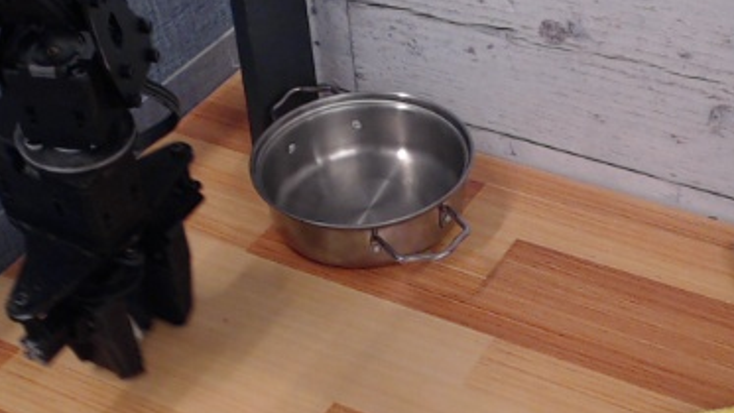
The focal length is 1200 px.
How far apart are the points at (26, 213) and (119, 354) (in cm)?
6.3
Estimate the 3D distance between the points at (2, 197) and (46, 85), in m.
0.071
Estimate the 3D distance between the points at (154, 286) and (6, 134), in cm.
9.9
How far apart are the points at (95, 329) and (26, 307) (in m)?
0.031
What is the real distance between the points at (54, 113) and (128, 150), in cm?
2.8
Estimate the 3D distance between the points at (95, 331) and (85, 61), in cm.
10.8
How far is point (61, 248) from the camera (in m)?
0.437
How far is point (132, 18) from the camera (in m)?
0.396
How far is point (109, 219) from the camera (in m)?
0.429
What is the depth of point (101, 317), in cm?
44.1
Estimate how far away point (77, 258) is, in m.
0.434
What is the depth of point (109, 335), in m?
0.450
